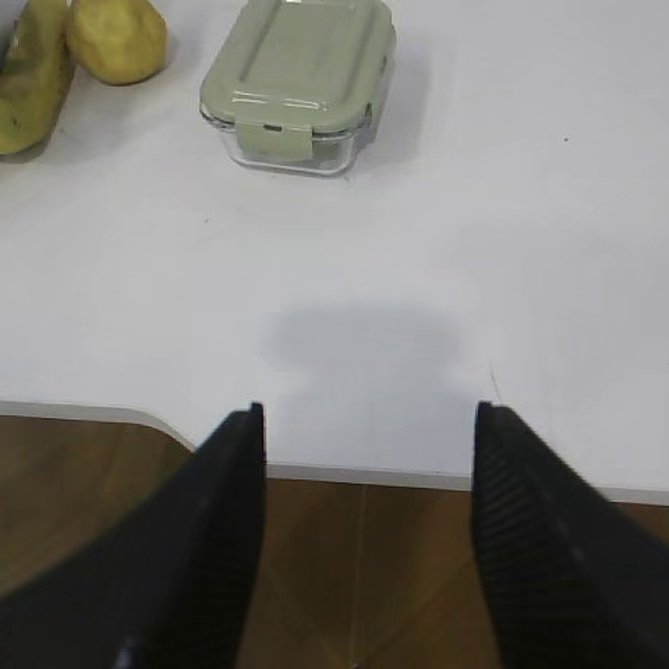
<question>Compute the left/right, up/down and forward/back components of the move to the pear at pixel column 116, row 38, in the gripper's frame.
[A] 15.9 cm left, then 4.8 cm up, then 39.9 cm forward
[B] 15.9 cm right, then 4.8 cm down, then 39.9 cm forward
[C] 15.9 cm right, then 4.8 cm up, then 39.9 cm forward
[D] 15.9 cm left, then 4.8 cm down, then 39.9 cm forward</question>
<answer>A</answer>
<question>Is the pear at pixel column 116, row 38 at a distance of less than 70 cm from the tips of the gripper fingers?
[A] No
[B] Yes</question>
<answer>B</answer>
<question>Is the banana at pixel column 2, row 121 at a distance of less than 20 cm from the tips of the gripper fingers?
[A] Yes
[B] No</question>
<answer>B</answer>
